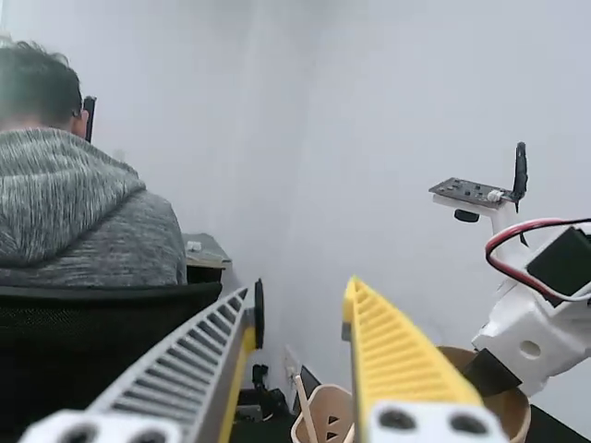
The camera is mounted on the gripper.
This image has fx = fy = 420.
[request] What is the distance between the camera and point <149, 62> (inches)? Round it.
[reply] 67in or so.
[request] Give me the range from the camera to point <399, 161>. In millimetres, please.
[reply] About 1183mm.
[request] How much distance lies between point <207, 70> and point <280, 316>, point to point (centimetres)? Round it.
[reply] Best guess: 110cm.
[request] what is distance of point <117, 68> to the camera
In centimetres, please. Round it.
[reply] It's about 167cm away.
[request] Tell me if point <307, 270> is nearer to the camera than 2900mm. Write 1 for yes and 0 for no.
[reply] 1
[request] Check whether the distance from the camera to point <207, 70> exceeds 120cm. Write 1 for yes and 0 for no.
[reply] 1
